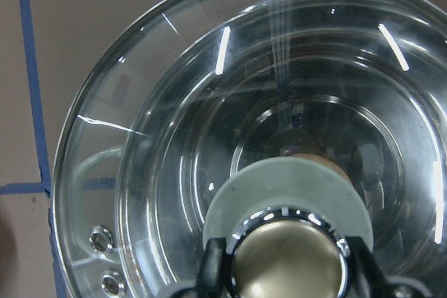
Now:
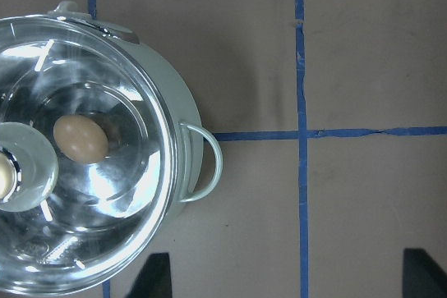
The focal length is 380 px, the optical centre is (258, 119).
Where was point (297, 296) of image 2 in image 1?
out of view
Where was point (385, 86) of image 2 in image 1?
out of view
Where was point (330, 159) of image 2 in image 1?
out of view
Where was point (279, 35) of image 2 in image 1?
out of view
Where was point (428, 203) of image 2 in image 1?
out of view
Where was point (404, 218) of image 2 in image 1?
out of view
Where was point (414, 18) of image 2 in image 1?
out of view
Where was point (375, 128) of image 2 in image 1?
out of view
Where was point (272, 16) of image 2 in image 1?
out of view
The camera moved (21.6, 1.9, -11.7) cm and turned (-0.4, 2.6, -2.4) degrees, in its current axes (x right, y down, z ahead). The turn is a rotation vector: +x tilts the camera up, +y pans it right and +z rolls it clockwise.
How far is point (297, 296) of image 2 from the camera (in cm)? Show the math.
In image 1: out of view, so can't triangulate
Depth by eye ~ 46.5 cm
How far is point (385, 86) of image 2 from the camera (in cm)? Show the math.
In image 1: out of view, so can't triangulate
Depth by eye ~ 44.2 cm
